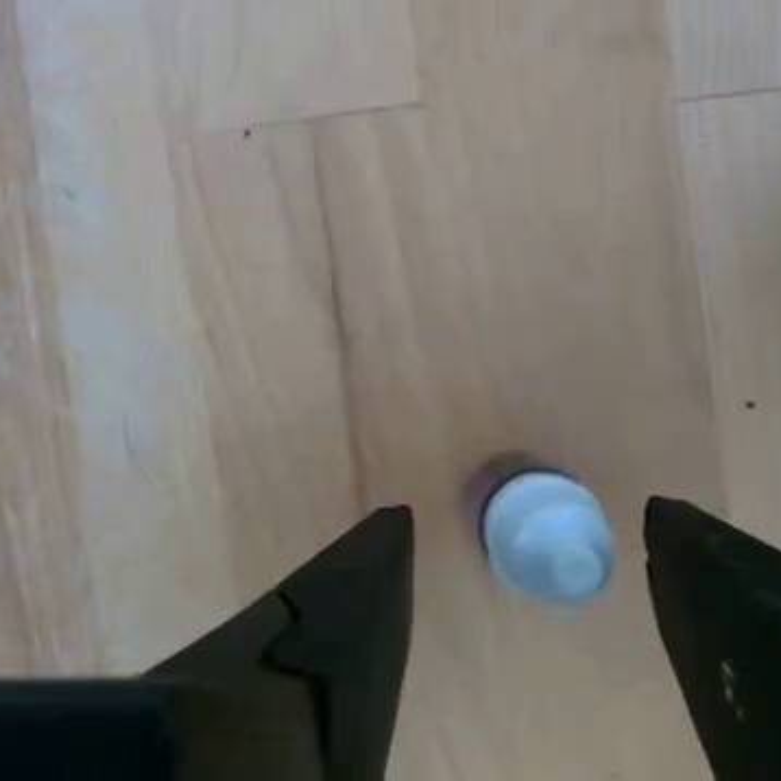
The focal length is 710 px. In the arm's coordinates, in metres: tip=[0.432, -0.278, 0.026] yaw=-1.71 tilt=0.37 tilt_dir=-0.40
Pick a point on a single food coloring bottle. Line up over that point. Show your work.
Single food coloring bottle: at (542, 533)
Spot straight below the gripper: (524, 519)
Offset right in the picture ≈ -0.001 m
Offset up in the picture ≈ 0.001 m
Picture right, in the arm's axes = (cos(yaw), sin(yaw)) = (cos(-1.71), sin(-1.71)) = (-0.139, -0.990)
Picture up, in the arm's axes = (-sin(yaw), cos(yaw)) = (0.990, -0.139)
Move = offset right × picture right + offset up × picture up = -0.001 × (-0.139, -0.990) + 0.001 × (0.990, -0.139) = (0.001, 0.001) m
Goal = tip + move = (0.432, -0.278) + (0.001, 0.001) = (0.433, -0.277) m
Length of the move = √(0.001² + 0.001²) = 0.001 m
Lined up already (within 0.02 m)? 0.001 < 0.02, so yes
